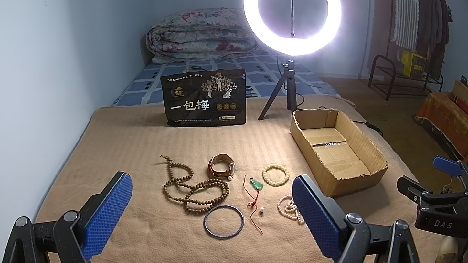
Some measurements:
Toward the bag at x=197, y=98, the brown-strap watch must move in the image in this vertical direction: up.
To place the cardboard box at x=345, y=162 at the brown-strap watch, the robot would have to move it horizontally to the left in the image.
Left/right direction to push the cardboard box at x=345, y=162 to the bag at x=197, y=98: left.
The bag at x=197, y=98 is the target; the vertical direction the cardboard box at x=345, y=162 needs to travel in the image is up.
